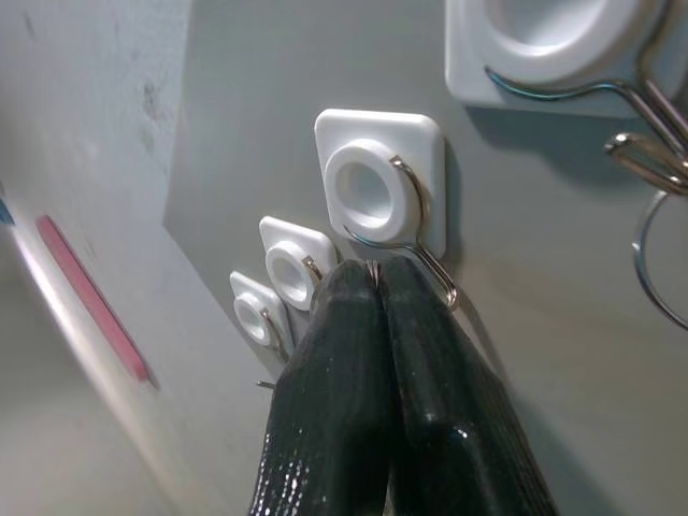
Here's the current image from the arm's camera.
Query: What's the distance from my viewpoint to pixel (142,113) (mm)?
Result: 237
Query: Could you estimate how far pixel (404,157) is from the camera (mm)?
Result: 110
Query: What is the true 3D distance from pixel (357,291) to pixel (354,63) (mm)?
Result: 66
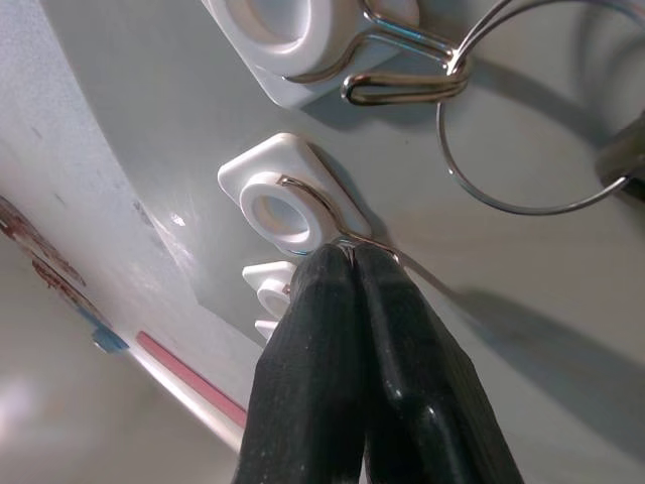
Query: What's the distance from my viewpoint to pixel (256,259) (mm)?
Result: 183
Query: Could you estimate how far pixel (121,231) is from the camera (mm)?
Result: 309
Query: What is the true 3D distance from pixel (497,264) to pixel (583,309) (mm)?
Result: 20
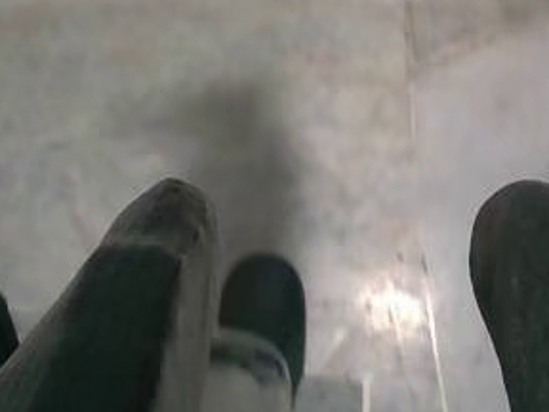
Query: What's the distance from my viewpoint to pixel (20,361) (mm)?
Result: 66
Query: Could you estimate how far pixel (288,176) is from the camera (mm)?
Result: 649
Query: What is the true 3D distance from pixel (355,128) to pixel (441,340) (mm)?
Result: 187
